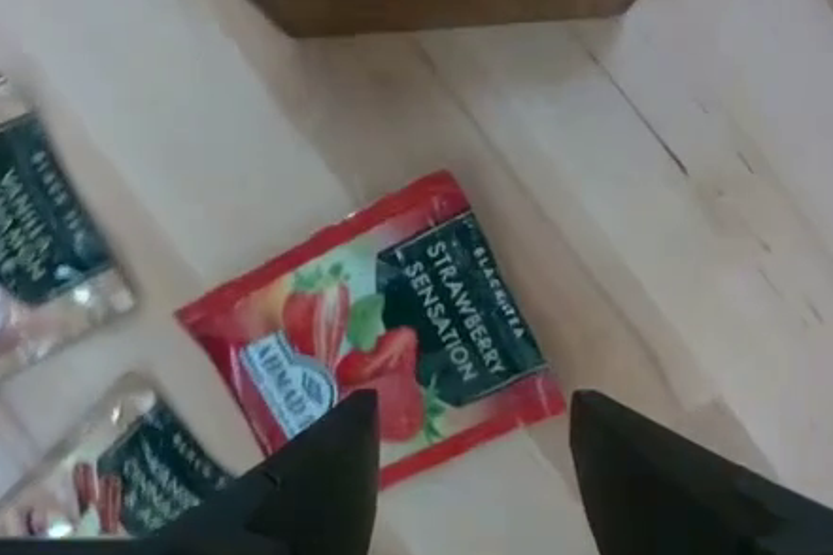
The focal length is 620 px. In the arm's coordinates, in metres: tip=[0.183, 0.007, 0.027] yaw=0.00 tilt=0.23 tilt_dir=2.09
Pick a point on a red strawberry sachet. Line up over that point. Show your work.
Red strawberry sachet: pixel (371, 353)
Spot straight below the gripper: (480, 356)
Offset right in the picture ≈ -0.027 m
Offset up in the picture ≈ 0.000 m
Picture right, in the arm's axes = (cos(yaw), sin(yaw)) = (cos(0.00), sin(0.00)) = (1.000, 0.000)
Picture up, in the arm's axes = (-sin(yaw), cos(yaw)) = (0.000, 1.000)
Move = offset right × picture right + offset up × picture up = -0.027 × (1.000, 0.000) + 0.000 × (0.000, 1.000) = (-0.027, 0.000) m
Target = tip + move = (0.183, 0.007) + (-0.027, 0.000) = (0.156, 0.007) m
Length of the move = √((-0.027)² + 0.000²) = 0.027 m
Lined up already (within 0.02 m)? 0.027 ≥ 0.02, so no
